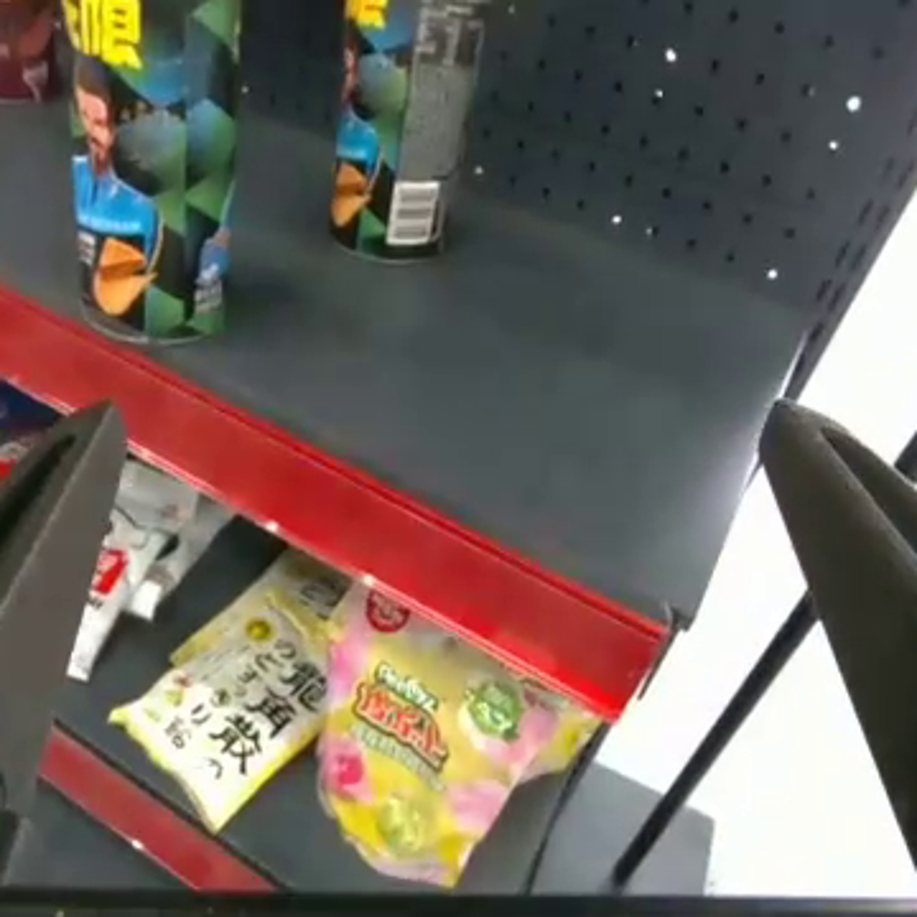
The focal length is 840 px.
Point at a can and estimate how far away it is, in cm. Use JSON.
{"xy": [154, 47], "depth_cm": 28.7}
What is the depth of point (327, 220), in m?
0.501
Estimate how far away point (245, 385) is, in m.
0.353
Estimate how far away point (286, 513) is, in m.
0.343
